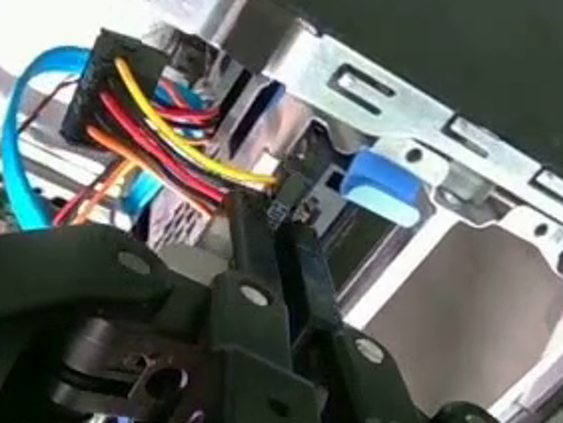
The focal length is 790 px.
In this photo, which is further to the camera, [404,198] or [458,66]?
[404,198]

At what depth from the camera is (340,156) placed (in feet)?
0.558

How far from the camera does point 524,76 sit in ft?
0.468

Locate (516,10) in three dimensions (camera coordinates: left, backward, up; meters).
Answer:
(-0.038, -0.137, 0.032)

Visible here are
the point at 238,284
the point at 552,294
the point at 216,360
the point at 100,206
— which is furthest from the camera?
the point at 100,206

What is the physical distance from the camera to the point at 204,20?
136 mm

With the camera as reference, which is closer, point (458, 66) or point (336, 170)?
point (458, 66)

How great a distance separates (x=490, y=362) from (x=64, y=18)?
0.195 meters

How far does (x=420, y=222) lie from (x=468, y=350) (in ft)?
0.252

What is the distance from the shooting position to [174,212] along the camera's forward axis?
0.229 metres

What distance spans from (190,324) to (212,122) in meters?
0.100

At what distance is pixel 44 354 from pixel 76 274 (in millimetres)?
12

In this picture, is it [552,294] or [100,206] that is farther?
[100,206]

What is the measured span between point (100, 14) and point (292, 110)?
14.6 centimetres

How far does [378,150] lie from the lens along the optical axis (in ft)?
0.535

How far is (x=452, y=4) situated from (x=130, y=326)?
7.4 centimetres

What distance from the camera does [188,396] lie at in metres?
0.104

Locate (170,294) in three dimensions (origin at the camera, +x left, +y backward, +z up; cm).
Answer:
(1.7, -12.0, -1.3)

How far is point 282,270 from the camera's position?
0.501ft

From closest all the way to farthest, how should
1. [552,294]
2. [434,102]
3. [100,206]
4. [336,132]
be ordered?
[434,102] < [336,132] < [552,294] < [100,206]

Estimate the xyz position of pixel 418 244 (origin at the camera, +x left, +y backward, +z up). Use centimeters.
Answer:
(-3.0, -18.2, -0.8)

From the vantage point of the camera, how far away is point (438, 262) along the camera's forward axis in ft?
0.935

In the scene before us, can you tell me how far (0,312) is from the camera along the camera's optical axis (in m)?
0.086
